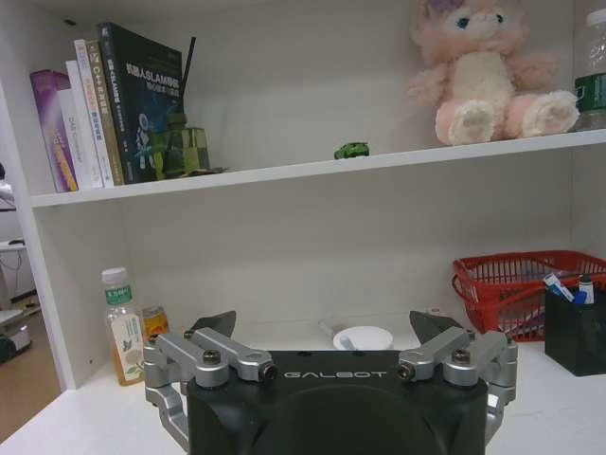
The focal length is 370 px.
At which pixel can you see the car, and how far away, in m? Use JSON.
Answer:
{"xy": [350, 151], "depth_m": 0.581}

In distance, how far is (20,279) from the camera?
151.01 inches

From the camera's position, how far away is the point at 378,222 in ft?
2.603

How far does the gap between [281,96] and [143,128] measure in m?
0.277

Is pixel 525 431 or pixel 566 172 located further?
pixel 566 172

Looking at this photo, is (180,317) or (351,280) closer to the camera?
(351,280)

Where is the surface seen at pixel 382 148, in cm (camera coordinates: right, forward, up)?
(15.8, 76.0, 17.2)

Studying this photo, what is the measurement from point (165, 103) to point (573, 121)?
27.34 inches

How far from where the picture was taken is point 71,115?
626 mm

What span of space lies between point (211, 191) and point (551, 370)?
695 millimetres

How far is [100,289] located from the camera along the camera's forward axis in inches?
29.45

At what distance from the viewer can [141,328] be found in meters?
0.658

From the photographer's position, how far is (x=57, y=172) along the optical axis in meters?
0.650

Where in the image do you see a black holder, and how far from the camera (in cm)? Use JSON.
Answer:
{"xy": [575, 332], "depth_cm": 52.9}

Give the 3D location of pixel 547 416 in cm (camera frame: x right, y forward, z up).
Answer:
(30.7, 46.8, -23.2)

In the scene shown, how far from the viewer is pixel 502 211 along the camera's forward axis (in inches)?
30.17

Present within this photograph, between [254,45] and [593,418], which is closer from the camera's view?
[593,418]

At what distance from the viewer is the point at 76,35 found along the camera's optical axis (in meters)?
0.742

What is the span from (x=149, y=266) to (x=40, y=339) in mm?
2762
